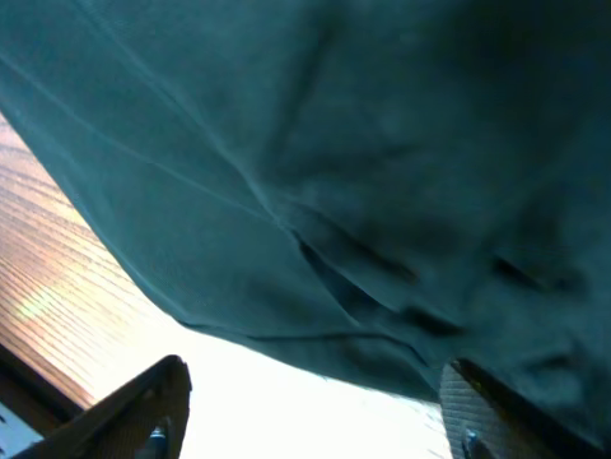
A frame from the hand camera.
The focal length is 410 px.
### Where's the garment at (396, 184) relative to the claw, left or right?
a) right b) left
a

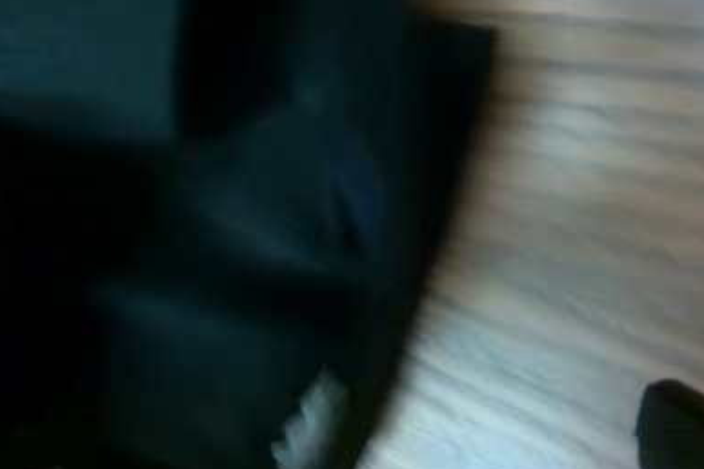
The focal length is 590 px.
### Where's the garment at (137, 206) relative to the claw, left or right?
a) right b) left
b

